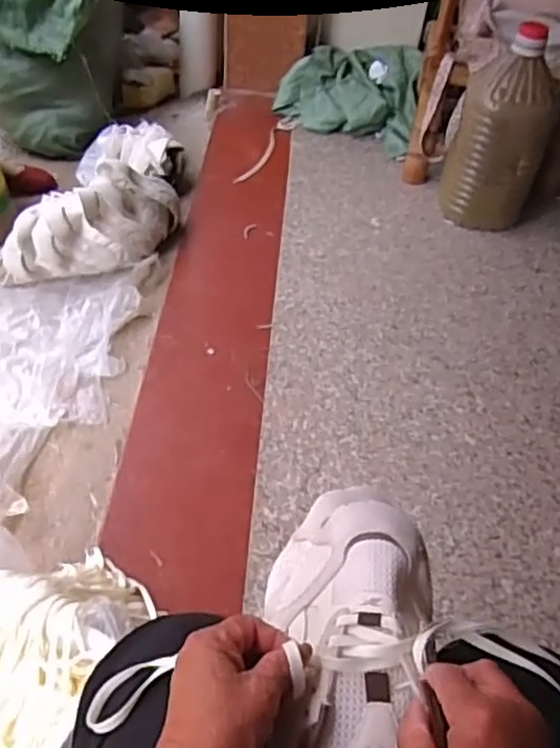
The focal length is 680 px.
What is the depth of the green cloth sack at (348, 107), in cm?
181.8
